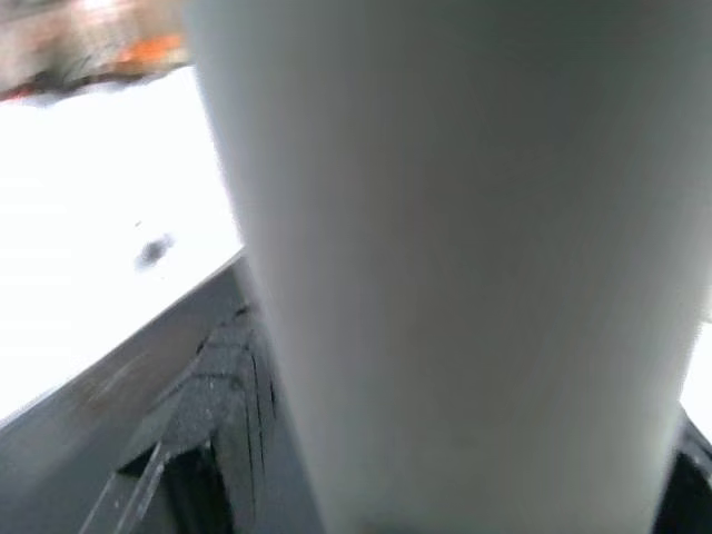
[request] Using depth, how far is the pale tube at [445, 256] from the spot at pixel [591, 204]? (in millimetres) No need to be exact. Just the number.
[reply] 14
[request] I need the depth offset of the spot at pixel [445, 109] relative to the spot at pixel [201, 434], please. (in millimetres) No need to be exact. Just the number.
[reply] -24
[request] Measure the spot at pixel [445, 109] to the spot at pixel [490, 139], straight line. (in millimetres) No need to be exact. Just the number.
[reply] 5
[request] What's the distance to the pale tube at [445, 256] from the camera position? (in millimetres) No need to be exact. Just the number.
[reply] 43
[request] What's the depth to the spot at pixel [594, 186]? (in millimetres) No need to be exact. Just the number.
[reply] 40
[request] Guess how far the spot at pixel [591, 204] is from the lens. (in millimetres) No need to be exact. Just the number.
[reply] 40
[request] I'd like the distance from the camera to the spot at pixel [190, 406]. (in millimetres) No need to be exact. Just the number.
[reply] 65
